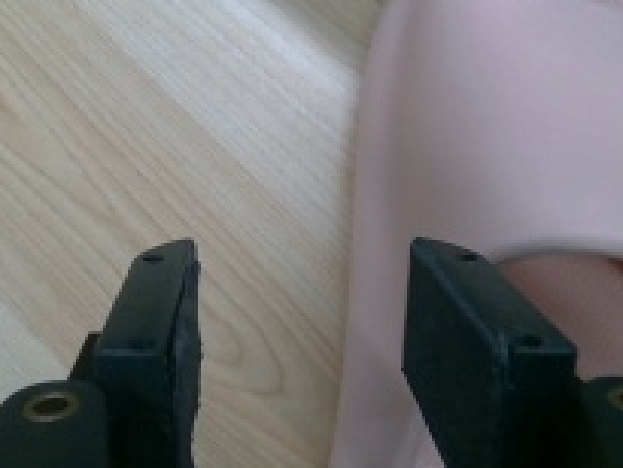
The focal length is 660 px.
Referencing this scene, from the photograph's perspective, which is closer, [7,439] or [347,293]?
[7,439]

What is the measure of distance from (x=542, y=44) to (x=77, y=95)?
5.08 inches

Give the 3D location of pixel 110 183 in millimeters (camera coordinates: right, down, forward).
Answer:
(-58, -15, 187)

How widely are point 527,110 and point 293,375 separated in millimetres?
91

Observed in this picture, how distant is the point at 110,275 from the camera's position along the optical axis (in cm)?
18.0

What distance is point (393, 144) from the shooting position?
0.16 m

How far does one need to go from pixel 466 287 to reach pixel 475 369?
1.2cm

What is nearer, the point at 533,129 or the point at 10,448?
the point at 10,448

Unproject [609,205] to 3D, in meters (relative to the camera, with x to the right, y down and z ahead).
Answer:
(0.048, -0.005, 0.112)

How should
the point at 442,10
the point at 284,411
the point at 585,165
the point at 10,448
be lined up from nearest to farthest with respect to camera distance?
the point at 10,448, the point at 585,165, the point at 442,10, the point at 284,411

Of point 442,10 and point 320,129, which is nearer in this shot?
point 442,10

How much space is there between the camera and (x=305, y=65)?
20.3 centimetres

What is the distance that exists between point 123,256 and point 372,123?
0.255 feet

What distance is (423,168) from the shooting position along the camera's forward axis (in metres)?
0.14

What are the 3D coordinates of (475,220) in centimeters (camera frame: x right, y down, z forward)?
(2.8, -0.2, 11.7)

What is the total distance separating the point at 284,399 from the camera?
0.18 meters

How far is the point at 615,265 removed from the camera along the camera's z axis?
179mm

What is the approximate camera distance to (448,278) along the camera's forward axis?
0.295 ft

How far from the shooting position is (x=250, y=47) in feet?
0.67

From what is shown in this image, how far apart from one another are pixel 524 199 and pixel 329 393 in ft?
0.28

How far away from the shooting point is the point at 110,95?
0.638ft

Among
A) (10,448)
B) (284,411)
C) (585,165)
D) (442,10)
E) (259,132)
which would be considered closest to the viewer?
(10,448)

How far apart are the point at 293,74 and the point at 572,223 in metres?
0.11
